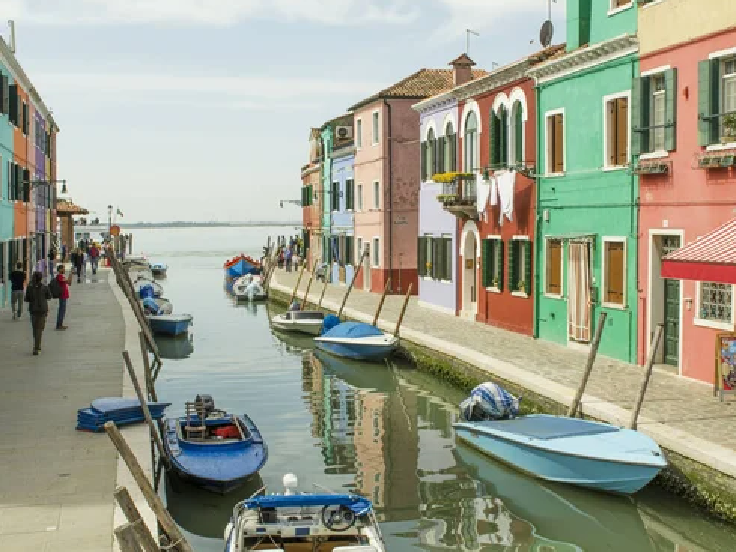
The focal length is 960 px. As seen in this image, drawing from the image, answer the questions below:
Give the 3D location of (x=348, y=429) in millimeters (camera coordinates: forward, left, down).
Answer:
(17229, 351, 2755)

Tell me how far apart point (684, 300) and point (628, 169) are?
3.09 m

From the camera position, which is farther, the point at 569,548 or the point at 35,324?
the point at 35,324

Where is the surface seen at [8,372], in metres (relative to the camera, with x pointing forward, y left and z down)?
(17.54, 6.58, 1.76)

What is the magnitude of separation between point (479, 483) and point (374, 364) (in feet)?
35.3

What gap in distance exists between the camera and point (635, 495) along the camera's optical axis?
12.2 meters

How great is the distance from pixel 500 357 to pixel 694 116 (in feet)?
20.6

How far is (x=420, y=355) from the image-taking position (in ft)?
74.4

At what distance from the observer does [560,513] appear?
12127mm

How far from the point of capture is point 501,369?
18060mm

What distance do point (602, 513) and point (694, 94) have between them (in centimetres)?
797

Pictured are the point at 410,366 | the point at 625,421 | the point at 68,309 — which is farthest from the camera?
the point at 68,309

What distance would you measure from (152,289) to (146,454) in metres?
28.1

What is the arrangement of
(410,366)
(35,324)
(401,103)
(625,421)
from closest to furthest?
(625,421) < (35,324) < (410,366) < (401,103)

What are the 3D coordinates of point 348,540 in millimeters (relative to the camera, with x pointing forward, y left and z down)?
(9447, 192, 2606)

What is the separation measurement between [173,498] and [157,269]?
5361 cm

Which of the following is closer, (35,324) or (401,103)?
(35,324)

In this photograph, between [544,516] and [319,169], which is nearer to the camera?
[544,516]

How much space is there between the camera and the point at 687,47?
16.5 meters

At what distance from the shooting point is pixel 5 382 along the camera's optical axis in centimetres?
1641

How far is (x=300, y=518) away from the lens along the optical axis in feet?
32.0

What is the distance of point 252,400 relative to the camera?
20.0 metres

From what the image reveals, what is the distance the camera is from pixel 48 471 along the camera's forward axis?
1075cm
